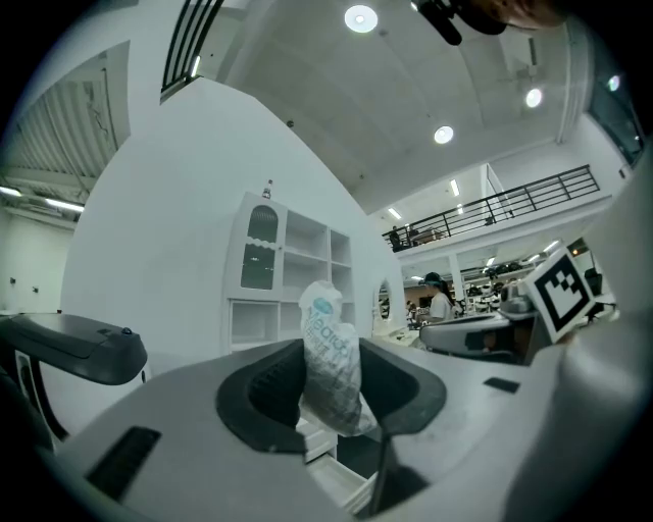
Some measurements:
Input: Is it the case that the surface at (293,245) is closer to the camera than the crumpled bag at pixel (332,362)? Answer yes or no.
Output: no
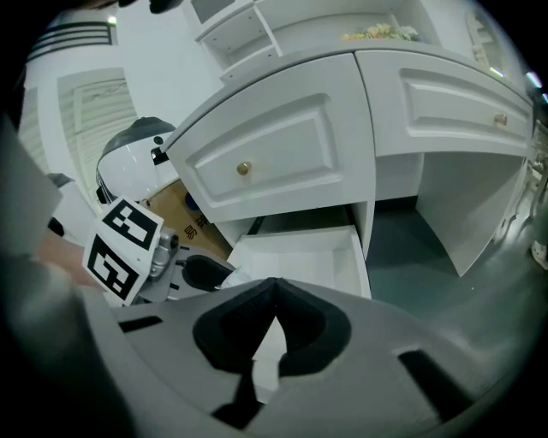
Input: Is it the case that the drawer at pixel (300,252) is closer to the camera than the surface at (381,247)? Answer yes or no.
Output: yes
